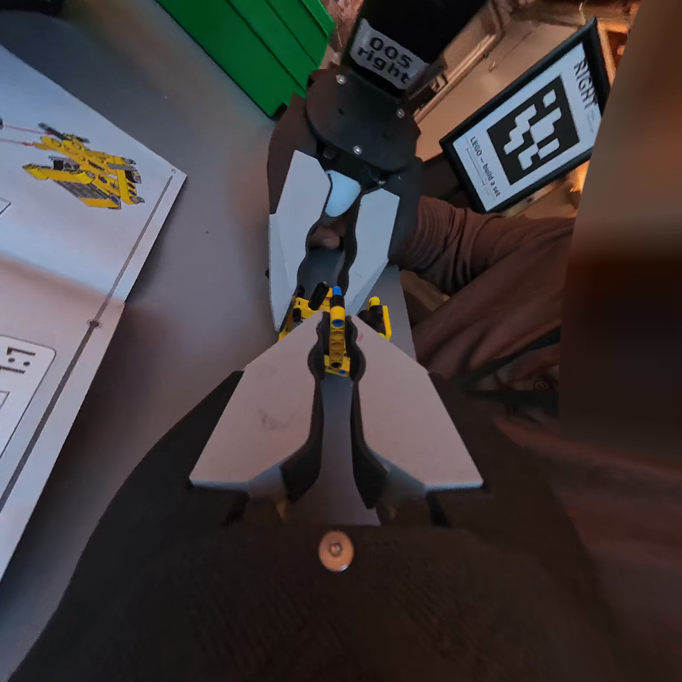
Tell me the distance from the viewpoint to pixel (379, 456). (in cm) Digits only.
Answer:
6.9
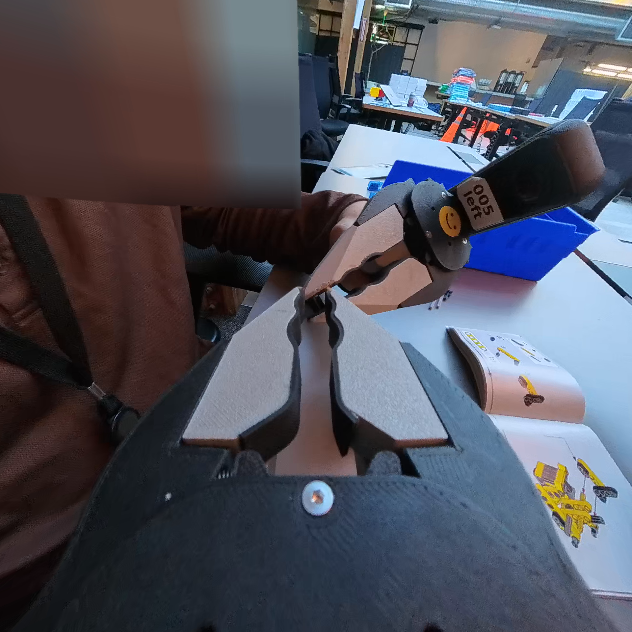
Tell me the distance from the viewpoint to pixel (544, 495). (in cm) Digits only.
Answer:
20.7
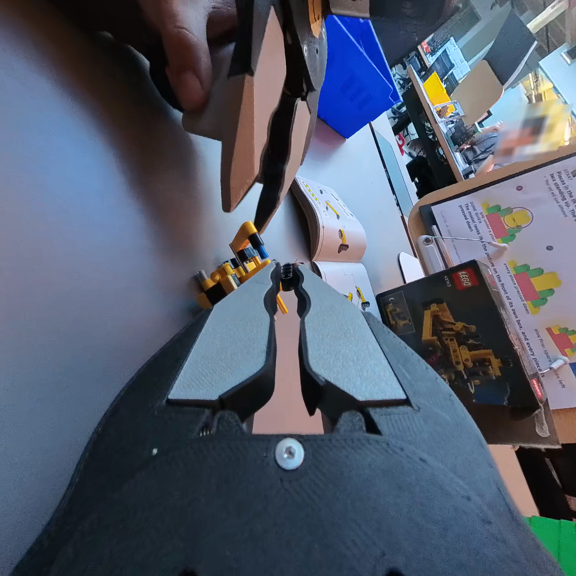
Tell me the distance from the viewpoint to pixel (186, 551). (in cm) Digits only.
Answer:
3.8
